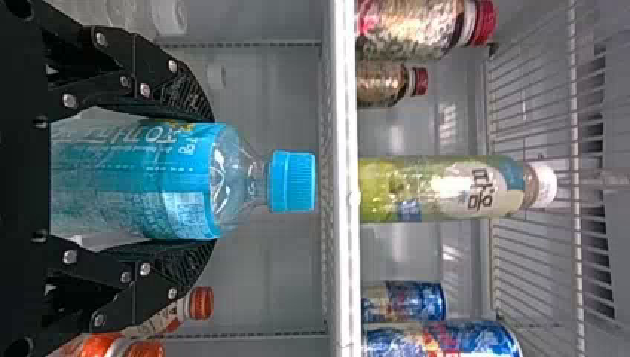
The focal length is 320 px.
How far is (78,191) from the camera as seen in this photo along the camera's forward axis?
14.9 centimetres

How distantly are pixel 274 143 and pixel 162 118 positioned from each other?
0.381 metres

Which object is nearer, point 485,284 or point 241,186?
point 241,186

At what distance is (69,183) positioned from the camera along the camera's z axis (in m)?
0.149

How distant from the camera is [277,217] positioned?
541 mm

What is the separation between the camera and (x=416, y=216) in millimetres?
259

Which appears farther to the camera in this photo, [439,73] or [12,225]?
[439,73]

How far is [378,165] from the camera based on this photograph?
0.258 meters

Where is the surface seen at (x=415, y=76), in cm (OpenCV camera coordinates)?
(12.2, -12.9, 41.4)

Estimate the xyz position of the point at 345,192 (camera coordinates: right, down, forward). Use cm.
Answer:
(1.6, 1.0, 19.8)

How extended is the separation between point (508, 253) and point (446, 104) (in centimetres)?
26.3

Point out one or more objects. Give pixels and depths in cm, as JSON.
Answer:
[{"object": "cap", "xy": [291, 182], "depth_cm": 16.6}, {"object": "blue-capped bottle", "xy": [140, 179], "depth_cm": 14.3}]

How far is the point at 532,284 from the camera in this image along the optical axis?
1.430ft

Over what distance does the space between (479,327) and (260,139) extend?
1.334ft

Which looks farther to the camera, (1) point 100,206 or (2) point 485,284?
(2) point 485,284

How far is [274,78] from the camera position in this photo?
54.0 cm

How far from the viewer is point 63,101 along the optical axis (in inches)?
3.70

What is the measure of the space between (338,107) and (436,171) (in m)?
0.106
